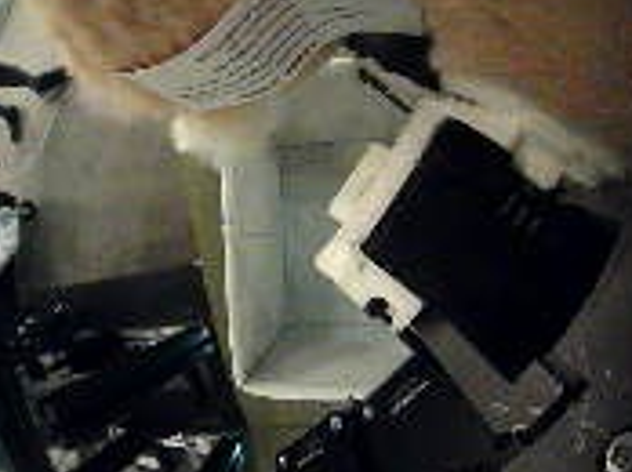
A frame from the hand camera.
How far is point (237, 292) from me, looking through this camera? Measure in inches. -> About 7.6in.
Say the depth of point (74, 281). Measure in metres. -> About 0.942m.
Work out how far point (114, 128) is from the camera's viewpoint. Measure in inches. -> About 37.2in.
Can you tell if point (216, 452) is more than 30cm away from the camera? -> Yes.
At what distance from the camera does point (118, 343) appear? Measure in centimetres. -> About 48.0cm.
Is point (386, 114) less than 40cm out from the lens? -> Yes.
